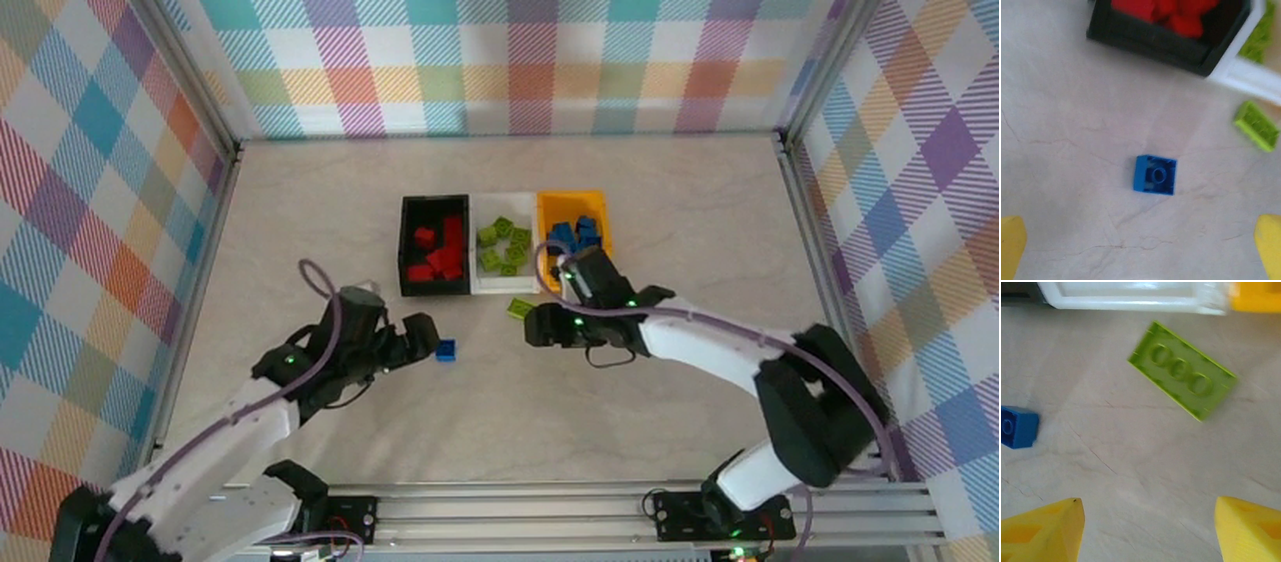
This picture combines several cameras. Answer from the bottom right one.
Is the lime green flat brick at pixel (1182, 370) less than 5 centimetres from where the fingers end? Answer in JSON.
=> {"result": false}
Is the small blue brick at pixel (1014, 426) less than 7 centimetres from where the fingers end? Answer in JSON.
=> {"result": false}
